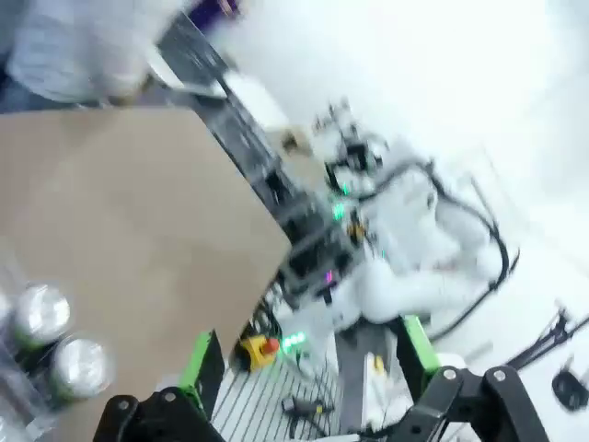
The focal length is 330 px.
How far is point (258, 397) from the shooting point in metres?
0.80

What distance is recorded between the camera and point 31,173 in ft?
1.32

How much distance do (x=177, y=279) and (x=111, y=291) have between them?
0.16 meters

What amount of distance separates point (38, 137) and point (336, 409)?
115.8cm

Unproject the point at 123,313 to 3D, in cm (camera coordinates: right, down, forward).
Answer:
(-27.1, 11.5, 45.2)

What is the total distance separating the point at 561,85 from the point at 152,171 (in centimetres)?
443.2

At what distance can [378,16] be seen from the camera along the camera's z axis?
330.0cm

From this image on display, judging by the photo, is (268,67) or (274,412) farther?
(268,67)

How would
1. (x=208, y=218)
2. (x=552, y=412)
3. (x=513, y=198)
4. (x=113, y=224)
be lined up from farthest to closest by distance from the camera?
(x=513, y=198), (x=552, y=412), (x=208, y=218), (x=113, y=224)

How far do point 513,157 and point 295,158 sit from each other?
267.3 centimetres

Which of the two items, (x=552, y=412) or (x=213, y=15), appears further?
(x=213, y=15)

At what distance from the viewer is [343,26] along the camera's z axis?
3451 mm

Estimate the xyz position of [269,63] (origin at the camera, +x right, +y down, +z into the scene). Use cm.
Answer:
(-40.5, -222.7, 382.4)

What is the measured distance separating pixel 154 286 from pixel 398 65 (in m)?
3.87

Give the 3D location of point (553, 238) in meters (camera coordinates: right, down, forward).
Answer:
(2.726, 0.007, 2.872)

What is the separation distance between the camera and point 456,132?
11.560 ft

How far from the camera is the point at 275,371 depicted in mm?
929

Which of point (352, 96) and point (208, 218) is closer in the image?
point (208, 218)

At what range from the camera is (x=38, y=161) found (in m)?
0.42

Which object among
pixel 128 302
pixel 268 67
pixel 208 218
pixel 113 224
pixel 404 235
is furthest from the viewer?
pixel 268 67

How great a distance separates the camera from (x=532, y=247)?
307.7 centimetres

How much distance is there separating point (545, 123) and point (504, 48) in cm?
102.0

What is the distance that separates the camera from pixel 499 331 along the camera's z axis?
2.51 metres
